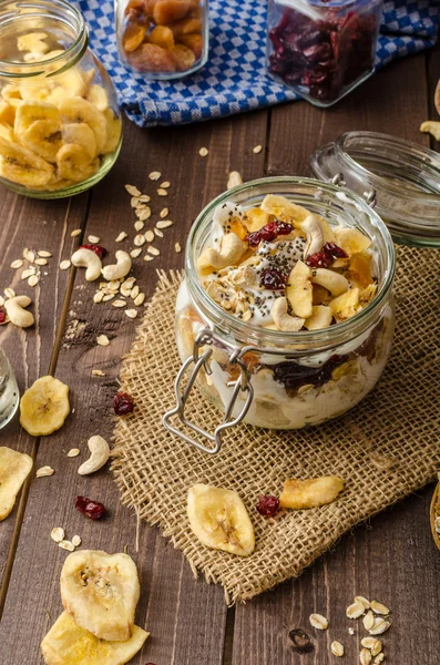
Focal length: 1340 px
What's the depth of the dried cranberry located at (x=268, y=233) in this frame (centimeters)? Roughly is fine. I'd estimate 64 cm.
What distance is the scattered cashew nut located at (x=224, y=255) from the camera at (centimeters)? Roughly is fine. It's roughly 64 cm from the lens.
